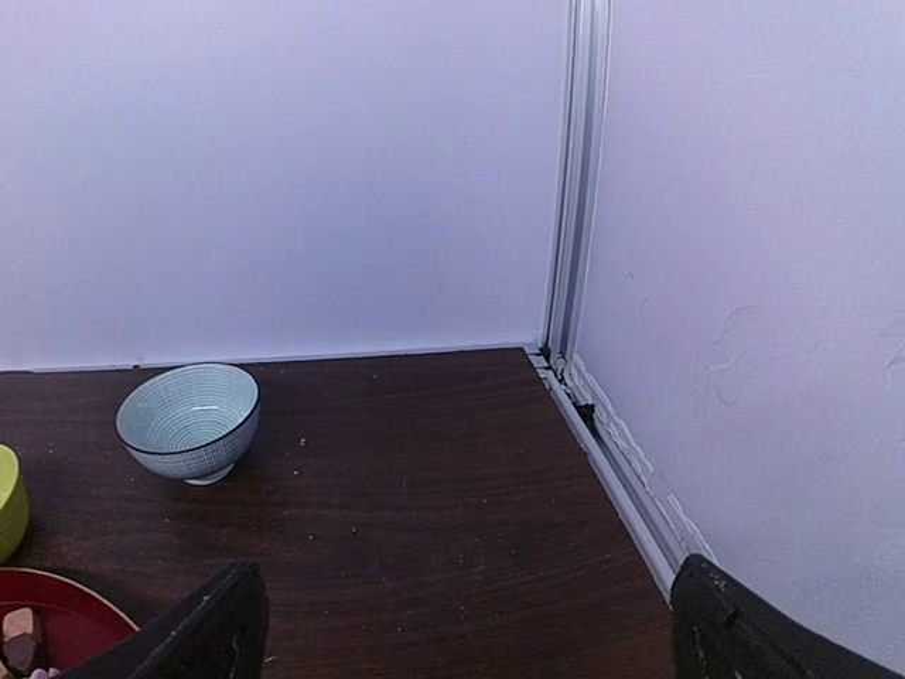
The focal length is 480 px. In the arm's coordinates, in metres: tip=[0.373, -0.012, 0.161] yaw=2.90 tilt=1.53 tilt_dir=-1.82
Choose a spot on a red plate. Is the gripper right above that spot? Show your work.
Red plate: pixel (89, 625)
Spot straight below the gripper: below the picture
Error right in the picture ≈ -0.212 m
Error up in the picture ≈ 0.032 m
Picture right, in the arm's axes = (cos(yaw), sin(yaw)) = (cos(2.90), sin(2.90)) = (-0.971, 0.239)
Picture up, in the arm's axes = (-sin(yaw), cos(yaw)) = (-0.239, -0.971)
Move = error right × picture right + error up × picture up = -0.212 × (-0.971, 0.239) + 0.032 × (-0.239, -0.971) = (0.198, -0.082) m
New position = tip + move = (0.373, -0.012) + (0.198, -0.082) = (0.571, -0.094) m
Distance to move = √(0.198² + (-0.082)²) = 0.214 m
Lined up (within 0.02 m)? 0.214 ≥ 0.02, so no
